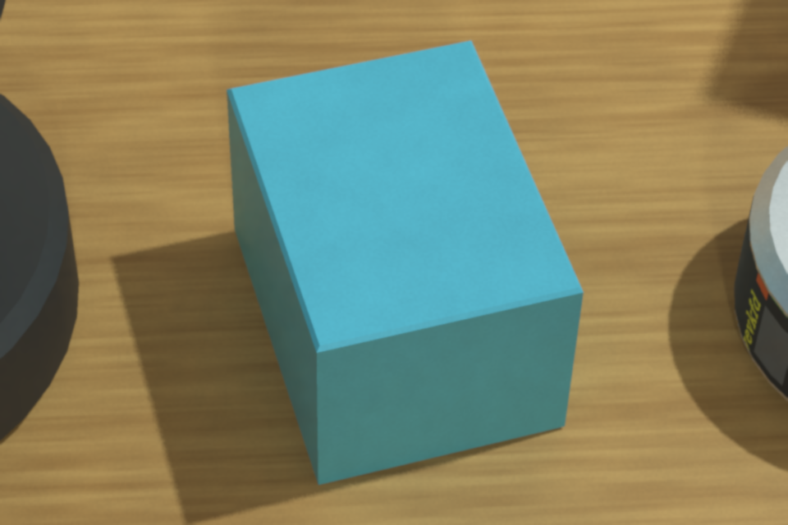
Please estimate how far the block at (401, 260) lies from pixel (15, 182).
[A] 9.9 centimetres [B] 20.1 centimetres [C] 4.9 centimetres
A
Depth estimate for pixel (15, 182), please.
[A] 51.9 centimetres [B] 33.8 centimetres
A
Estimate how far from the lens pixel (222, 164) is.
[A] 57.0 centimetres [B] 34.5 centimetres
A
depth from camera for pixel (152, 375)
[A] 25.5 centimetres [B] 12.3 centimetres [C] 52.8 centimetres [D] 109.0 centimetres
C
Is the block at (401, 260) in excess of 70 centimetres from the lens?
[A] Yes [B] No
B
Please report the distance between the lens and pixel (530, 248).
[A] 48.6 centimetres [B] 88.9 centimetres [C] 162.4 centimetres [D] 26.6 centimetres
A
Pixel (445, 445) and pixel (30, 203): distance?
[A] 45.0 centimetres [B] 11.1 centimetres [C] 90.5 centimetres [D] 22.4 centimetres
B
